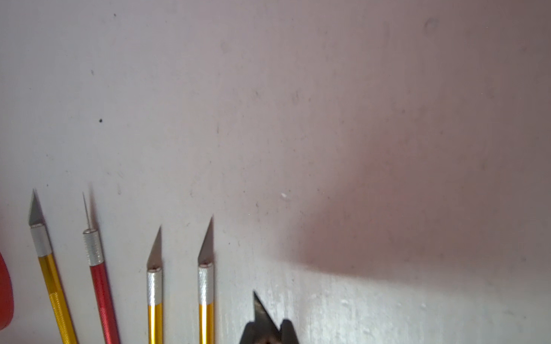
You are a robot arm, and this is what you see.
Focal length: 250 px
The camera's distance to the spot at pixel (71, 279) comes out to 17.9cm.
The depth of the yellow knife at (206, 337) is 13.4cm.
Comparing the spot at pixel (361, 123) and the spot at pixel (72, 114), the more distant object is the spot at pixel (72, 114).
